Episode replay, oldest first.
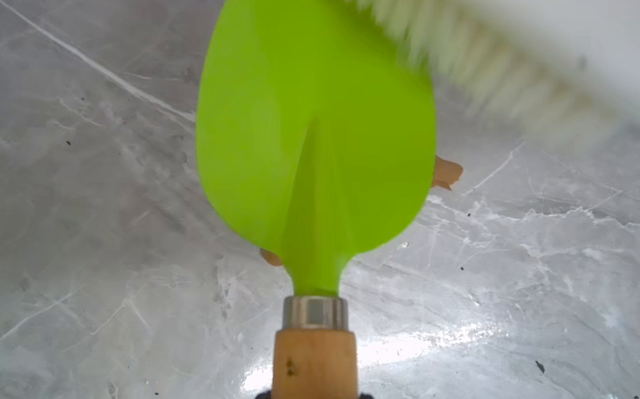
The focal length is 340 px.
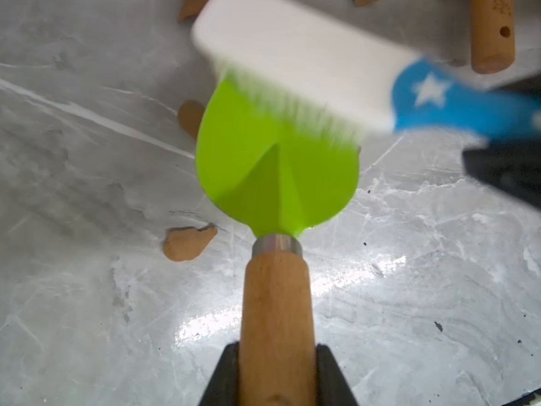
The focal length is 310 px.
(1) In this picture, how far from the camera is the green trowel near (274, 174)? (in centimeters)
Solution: 12.5 cm
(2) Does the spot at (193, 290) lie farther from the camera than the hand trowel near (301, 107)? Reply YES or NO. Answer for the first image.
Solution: YES
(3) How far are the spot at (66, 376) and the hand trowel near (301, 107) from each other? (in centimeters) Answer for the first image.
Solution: 22.1 cm
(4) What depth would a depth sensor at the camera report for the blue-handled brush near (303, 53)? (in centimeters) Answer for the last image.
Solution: 11.5 cm
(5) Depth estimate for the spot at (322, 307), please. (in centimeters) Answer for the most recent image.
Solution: 20.9 cm
